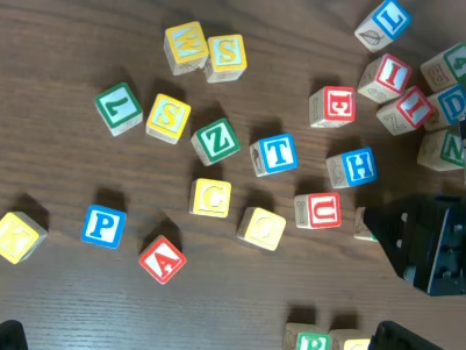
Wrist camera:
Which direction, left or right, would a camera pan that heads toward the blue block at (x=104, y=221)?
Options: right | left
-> left
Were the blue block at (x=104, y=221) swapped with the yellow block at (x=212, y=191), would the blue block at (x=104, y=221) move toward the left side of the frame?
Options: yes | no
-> no
